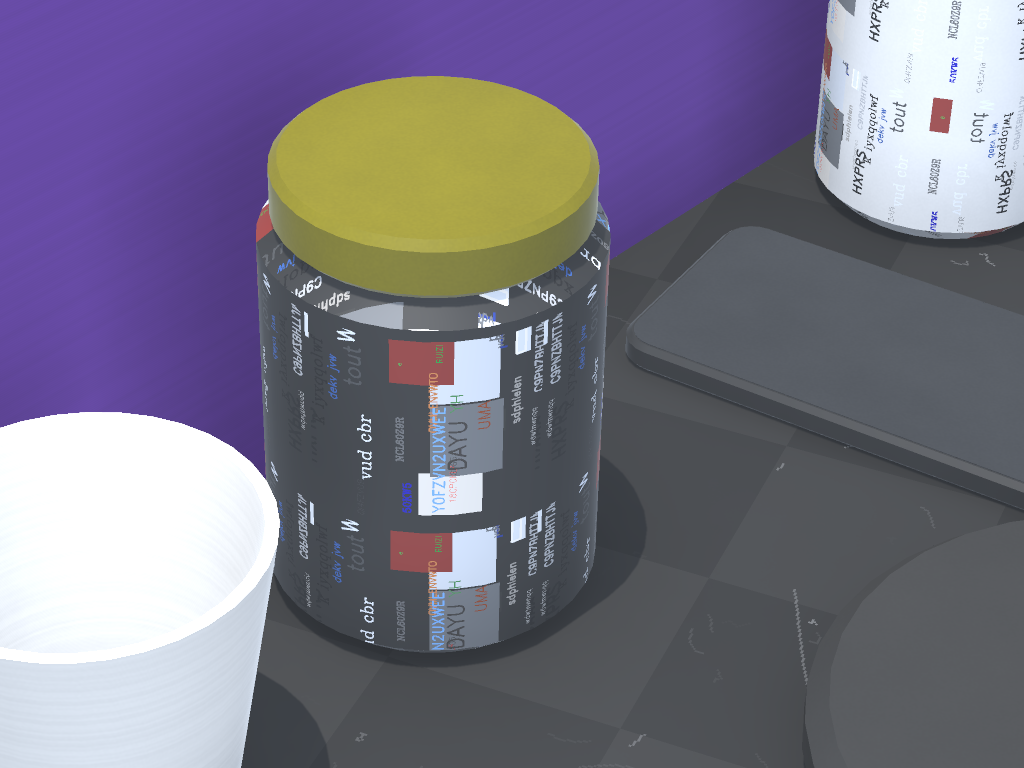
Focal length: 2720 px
How much is the width of the jar located at (433, 360) in cm? Format: JSON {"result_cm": 7.8}
I'm curious how long the jar located at (433, 360) is. (in cm) Format: JSON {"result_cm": 13.4}
What's the depth of the jar located at (433, 360) in this frame in cm? Format: JSON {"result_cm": 58.7}
